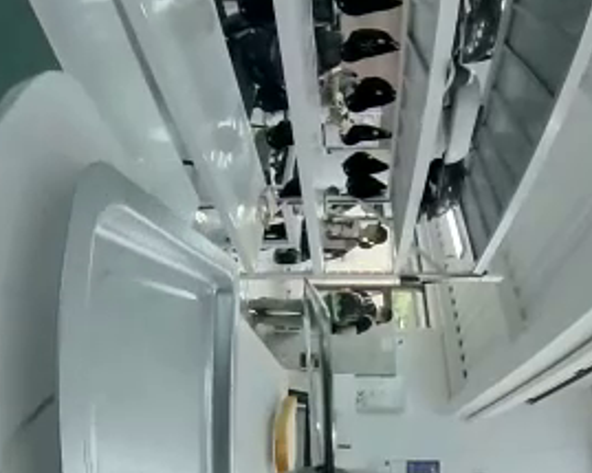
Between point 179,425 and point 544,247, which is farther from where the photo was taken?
point 544,247

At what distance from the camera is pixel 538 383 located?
243.4 cm

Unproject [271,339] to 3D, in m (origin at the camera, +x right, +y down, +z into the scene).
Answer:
(-0.350, 1.434, 4.474)

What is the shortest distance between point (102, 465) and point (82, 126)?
0.179m

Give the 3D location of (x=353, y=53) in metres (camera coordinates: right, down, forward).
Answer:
(0.257, -0.873, 1.521)

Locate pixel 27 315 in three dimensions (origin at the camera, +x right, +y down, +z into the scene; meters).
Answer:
(-0.112, 0.028, 0.116)

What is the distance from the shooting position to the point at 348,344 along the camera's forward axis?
4370 millimetres

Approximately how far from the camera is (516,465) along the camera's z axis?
10.592ft

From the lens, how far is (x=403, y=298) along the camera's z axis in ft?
17.075

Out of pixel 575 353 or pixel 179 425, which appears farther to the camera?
pixel 575 353

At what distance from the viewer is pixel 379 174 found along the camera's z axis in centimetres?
209.5

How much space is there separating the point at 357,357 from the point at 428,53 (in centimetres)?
397.7

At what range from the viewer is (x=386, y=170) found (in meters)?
2.012

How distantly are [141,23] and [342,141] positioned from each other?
4.036ft

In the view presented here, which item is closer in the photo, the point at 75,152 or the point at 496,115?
the point at 75,152

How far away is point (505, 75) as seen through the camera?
1378 millimetres

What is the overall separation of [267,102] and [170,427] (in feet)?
6.698

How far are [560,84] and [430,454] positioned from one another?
4.339m

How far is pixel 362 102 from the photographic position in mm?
1694

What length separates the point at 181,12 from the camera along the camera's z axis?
3.799 feet

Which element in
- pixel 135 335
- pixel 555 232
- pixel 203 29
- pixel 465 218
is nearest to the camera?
pixel 135 335

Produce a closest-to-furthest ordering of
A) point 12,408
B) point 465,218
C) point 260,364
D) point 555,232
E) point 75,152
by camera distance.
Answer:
point 12,408 < point 75,152 < point 260,364 < point 465,218 < point 555,232

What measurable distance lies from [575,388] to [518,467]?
1.539 metres
